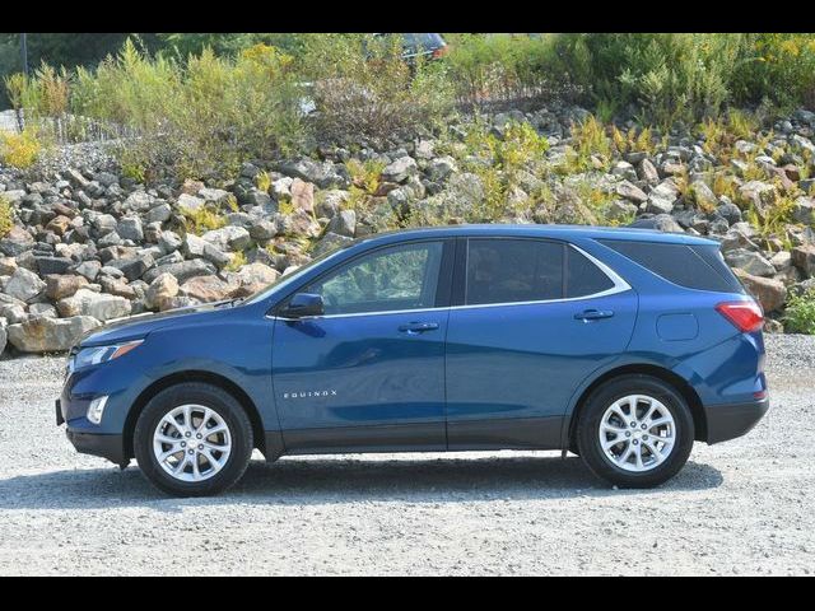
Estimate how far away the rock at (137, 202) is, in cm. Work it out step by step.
Edges: (124, 201), (154, 200)
Actual size ≈ 37.0 cm
Size in the image = sqrt((154 - 124)^2 + (201 - 200)^2) = 30 px
Focal length ≈ 1390 px
Distance from the camera = focal length * actual size / size in the image = 1390 * 37.0 / 30 = 1714.3 cm
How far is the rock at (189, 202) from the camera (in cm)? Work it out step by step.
Edges: (177, 199), (204, 207)
Actual size ≈ 34.6 cm
Size in the image = sqrt((204 - 177)^2 + (207 - 199)^2) = 28 px
Distance from the camera = focal length * actual size / size in the image = 1390 * 34.6 / 28 = 1717.6 cm
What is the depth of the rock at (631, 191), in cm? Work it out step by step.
Edges: (616, 184), (646, 201)
Actual size ≈ 43.2 cm
Size in the image = sqrt((646 - 616)^2 + (201 - 184)^2) = 34 px
Distance from the camera = focal length * actual size / size in the image = 1390 * 43.2 / 34 = 1766.1 cm
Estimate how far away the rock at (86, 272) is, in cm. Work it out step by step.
Edges: (76, 267), (96, 279)
Actual size ≈ 26.8 cm
Size in the image = sqrt((96 - 76)^2 + (279 - 267)^2) = 23 px
Distance from the camera = focal length * actual size / size in the image = 1390 * 26.8 / 23 = 1619.7 cm
